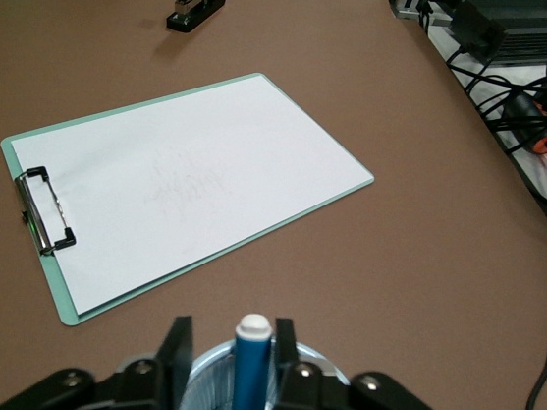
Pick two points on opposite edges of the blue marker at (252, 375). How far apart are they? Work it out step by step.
True size ≈ 1.3 cm
Opposite edges: (235, 374), (267, 376)
Apparent size = sqrt((267 - 235)^2 + (376 - 374)^2) = 32 px
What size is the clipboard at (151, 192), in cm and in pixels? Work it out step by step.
True size ≈ 30.5 cm
Opposite edges: (32, 234), (325, 132)
Apparent size = sqrt((325 - 32)^2 + (234 - 132)^2) = 310 px
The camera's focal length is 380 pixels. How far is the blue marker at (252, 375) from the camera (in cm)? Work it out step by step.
Distance = focal length * true size / apparent size = 380 * 1.3 / 32 = 15.4 cm
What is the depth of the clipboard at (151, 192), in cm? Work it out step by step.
Distance = focal length * true size / apparent size = 380 * 30.5 / 310 = 37.4 cm
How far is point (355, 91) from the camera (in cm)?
50.1
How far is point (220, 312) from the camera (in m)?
0.282
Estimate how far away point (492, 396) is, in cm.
26.4
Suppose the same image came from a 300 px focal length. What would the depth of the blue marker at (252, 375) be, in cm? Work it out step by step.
Distance = focal length * true size / apparent size = 300 * 1.3 / 32 = 12.2 cm
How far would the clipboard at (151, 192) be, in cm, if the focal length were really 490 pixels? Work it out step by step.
Distance = focal length * true size / apparent size = 490 * 30.5 / 310 = 48.2 cm
